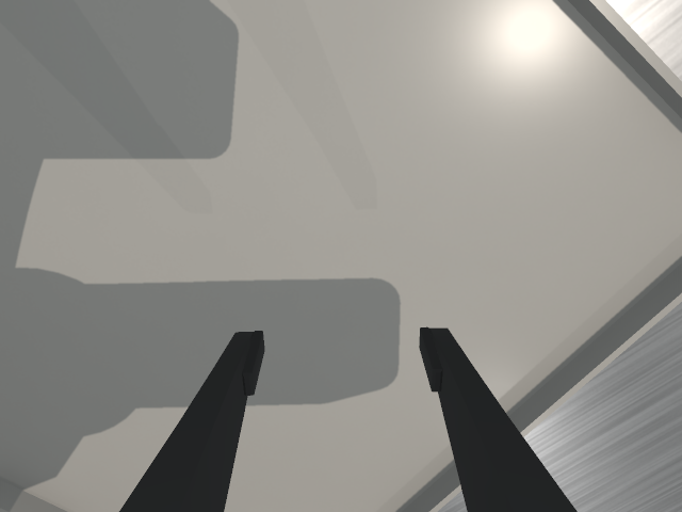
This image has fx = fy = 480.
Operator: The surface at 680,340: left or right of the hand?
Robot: Right.
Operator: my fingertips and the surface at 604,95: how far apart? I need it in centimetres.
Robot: 8.3 cm.
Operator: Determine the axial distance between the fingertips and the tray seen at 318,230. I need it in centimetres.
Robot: 2.5 cm.
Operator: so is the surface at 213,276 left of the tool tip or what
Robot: Yep.
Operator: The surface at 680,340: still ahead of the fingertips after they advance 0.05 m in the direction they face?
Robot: Nope.
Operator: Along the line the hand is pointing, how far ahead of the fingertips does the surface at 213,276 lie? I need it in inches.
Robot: 1.0 in.
